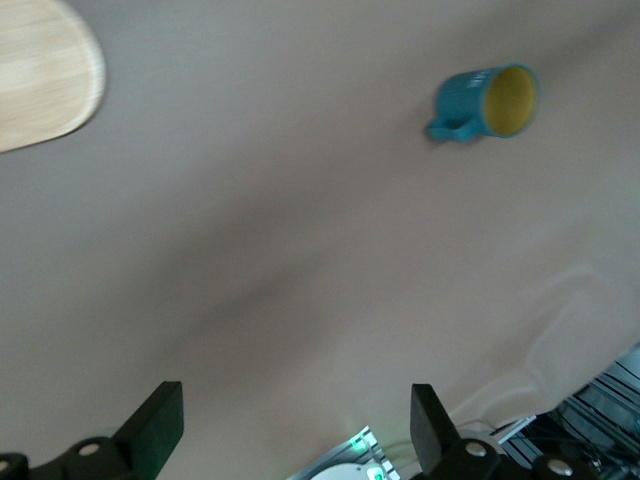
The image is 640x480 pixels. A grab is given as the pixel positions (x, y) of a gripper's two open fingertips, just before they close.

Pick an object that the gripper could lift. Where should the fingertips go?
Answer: [[477, 140], [485, 62]]

